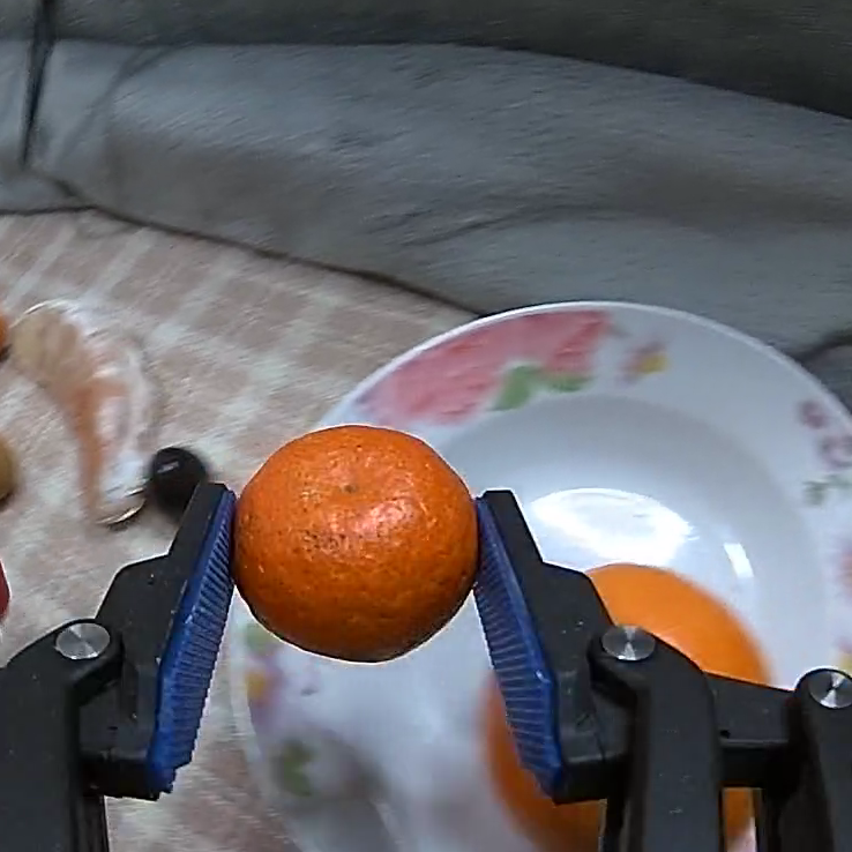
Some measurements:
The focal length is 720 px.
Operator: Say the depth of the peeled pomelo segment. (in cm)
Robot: 25.9 cm
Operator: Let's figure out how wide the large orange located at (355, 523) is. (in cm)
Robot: 3.9 cm
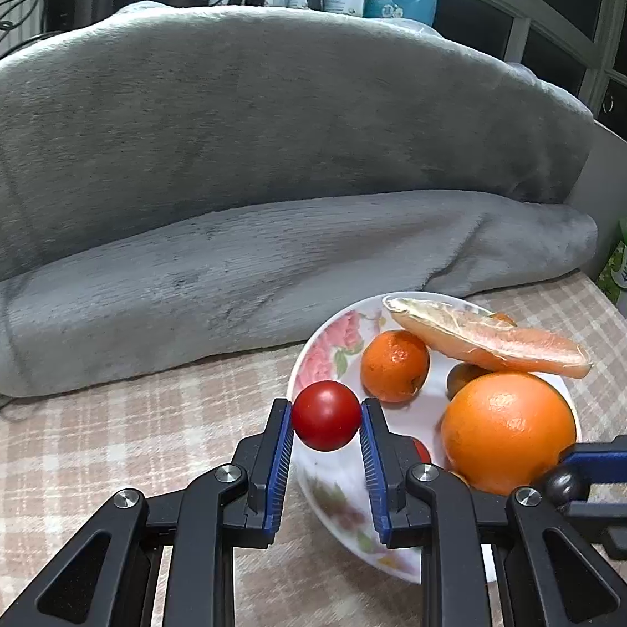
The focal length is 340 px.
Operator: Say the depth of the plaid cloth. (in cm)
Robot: 15.0 cm
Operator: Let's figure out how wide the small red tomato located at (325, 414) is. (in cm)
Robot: 2.4 cm
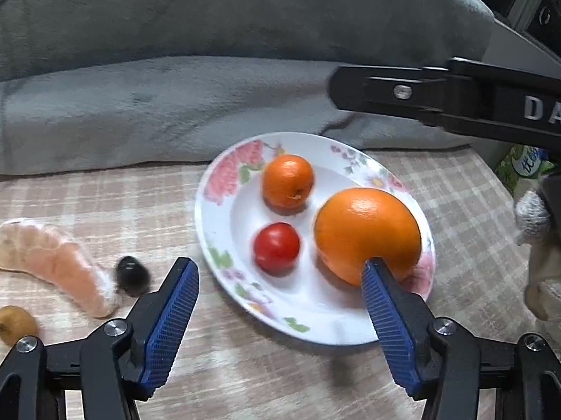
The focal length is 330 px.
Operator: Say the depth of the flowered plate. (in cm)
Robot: 19.7 cm
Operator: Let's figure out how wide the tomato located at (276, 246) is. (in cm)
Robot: 3.0 cm
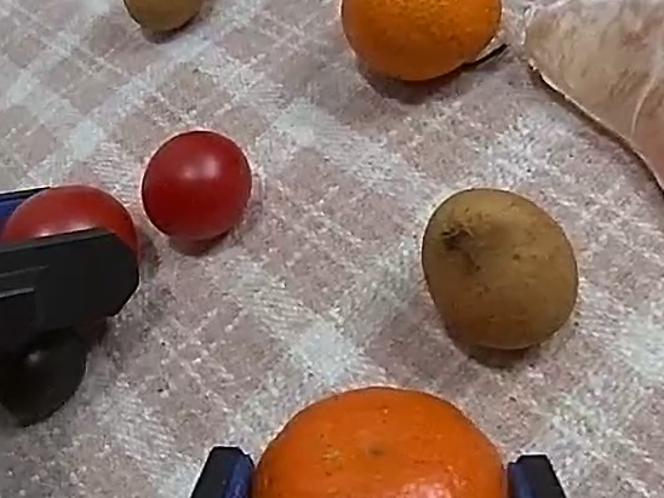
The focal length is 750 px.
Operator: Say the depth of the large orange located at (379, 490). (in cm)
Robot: 10.3 cm
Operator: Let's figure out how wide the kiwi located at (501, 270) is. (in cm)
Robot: 2.7 cm
